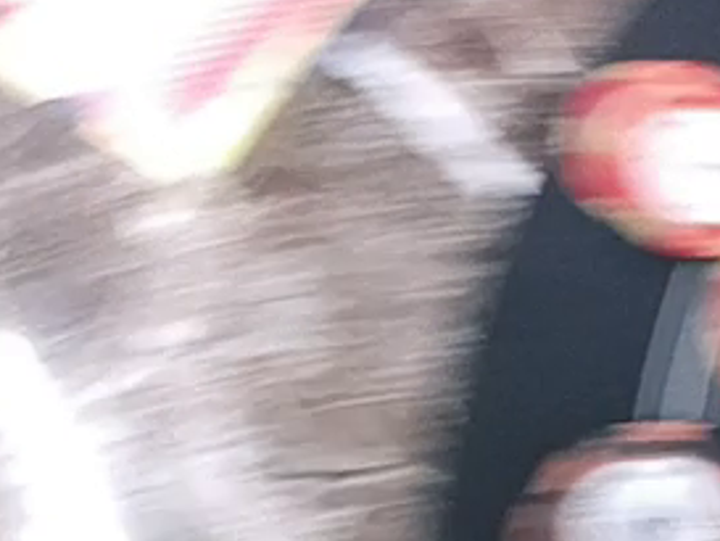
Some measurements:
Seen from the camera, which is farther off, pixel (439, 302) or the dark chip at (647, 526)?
pixel (439, 302)
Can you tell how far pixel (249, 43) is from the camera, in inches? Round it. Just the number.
7
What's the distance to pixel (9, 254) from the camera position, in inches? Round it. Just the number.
8
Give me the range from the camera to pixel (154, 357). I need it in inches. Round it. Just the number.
7
